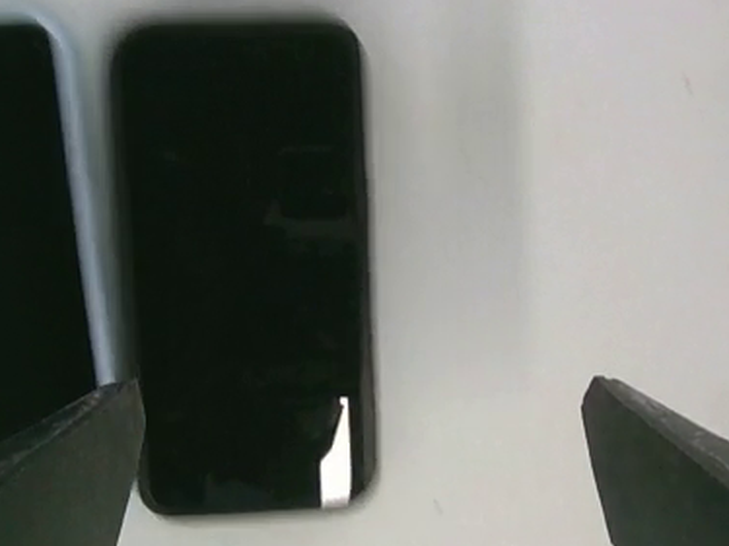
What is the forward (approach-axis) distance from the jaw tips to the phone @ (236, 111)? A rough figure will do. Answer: Approx. 10 cm
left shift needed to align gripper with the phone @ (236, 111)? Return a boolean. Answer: True
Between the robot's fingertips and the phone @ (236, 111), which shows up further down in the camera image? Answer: The robot's fingertips
